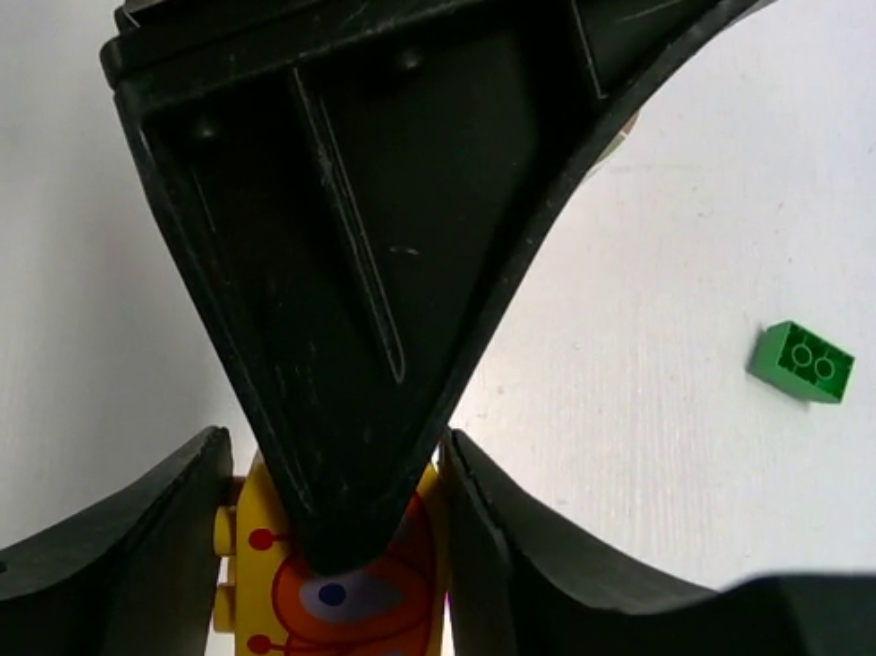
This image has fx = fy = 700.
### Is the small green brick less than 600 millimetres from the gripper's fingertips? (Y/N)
Y.

